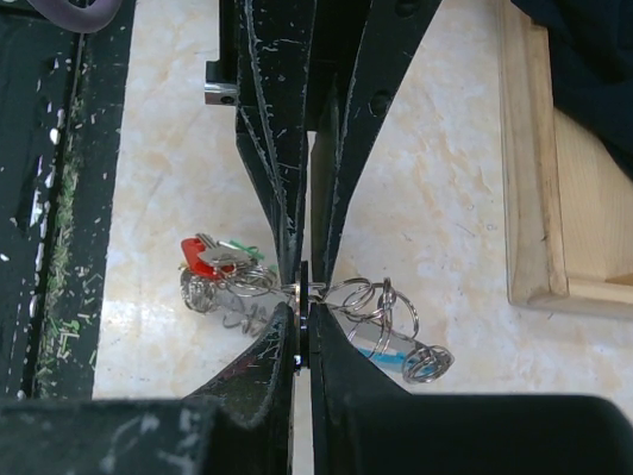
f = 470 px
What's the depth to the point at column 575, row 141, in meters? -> Somewhere near 0.446 meters.
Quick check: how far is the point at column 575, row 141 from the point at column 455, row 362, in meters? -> About 0.250 meters apart.
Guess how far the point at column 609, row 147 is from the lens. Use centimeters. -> About 44.6 centimeters from the camera.
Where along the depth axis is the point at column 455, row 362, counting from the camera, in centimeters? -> The camera is 36.5 centimeters from the point at column 455, row 362.
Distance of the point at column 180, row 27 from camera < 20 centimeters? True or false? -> False
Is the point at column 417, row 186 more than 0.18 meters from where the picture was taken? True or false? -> True
